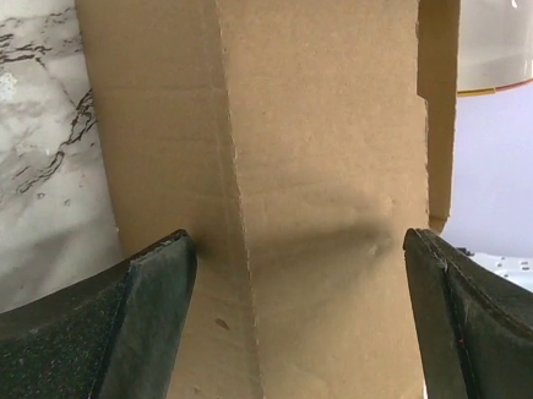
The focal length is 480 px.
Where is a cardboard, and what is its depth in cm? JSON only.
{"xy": [246, 7], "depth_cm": 11.8}
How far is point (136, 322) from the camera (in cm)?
10.0
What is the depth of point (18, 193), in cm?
13.5
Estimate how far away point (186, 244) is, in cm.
13.6
